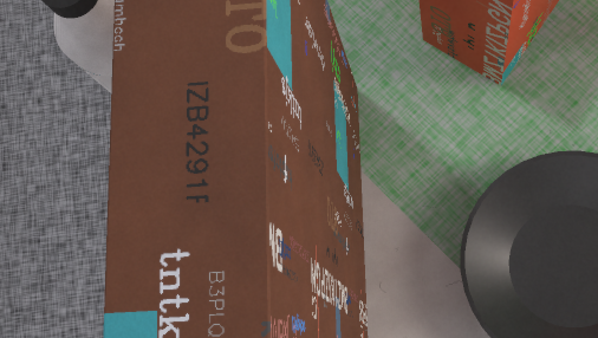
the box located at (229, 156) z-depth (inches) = 10.7
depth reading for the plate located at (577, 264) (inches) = 20.5
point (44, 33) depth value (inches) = 66.2
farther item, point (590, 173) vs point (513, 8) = point (590, 173)
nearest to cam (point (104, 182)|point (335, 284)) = point (335, 284)
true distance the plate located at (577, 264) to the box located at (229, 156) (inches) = 12.8
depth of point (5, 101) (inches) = 65.4
